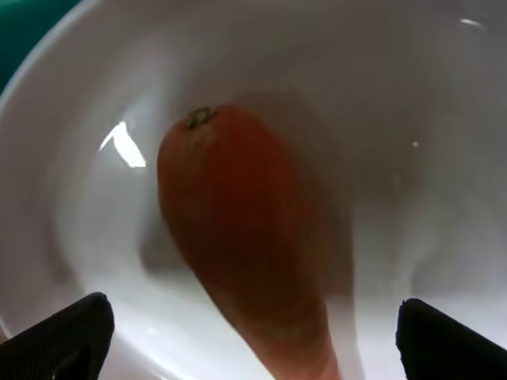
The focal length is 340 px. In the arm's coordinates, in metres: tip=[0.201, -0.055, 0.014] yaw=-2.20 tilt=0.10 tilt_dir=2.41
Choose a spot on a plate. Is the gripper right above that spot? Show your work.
Plate: at (466, 158)
Going straight down, the gripper lands at: (252, 304)
Gap right in the picture ≈ 0.056 m
Gap up in the picture ≈ 0.039 m
Picture right, in the arm's axes = (cos(yaw), sin(yaw)) = (cos(-2.20), sin(-2.20)) = (-0.589, -0.808)
Picture up, in the arm's axes = (-sin(yaw), cos(yaw)) = (0.808, -0.589)
Move = gap right × picture right + gap up × picture up = 0.056 × (-0.589, -0.808) + 0.039 × (0.808, -0.589) = (-0.001, -0.068) m
New position = tip + move = (0.201, -0.055) + (-0.001, -0.068) = (0.200, -0.123) m
Length of the move = √((-0.001)² + (-0.068)²) = 0.068 m
Lined up (within 0.02 m)? 0.068 ≥ 0.02, so no
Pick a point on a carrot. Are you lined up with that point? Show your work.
Carrot: at (245, 243)
Going straight down, the gripper lands at: (252, 304)
Gap right in the picture ≈ -0.002 m
Gap up in the picture ≈ 0.021 m
Picture right, in the arm's axes = (cos(yaw), sin(yaw)) = (cos(-2.20), sin(-2.20)) = (-0.589, -0.808)
Picture up, in the arm's axes = (-sin(yaw), cos(yaw)) = (0.808, -0.589)
Move = gap right × picture right + gap up × picture up = -0.002 × (-0.589, -0.808) + 0.021 × (0.808, -0.589) = (0.018, -0.011) m
New position = tip + move = (0.201, -0.055) + (0.018, -0.011) = (0.219, -0.066) m
Length of the move = √(0.018² + (-0.011)²) = 0.021 m
Lined up (within 0.02 m)? 0.021 ≥ 0.02, so no
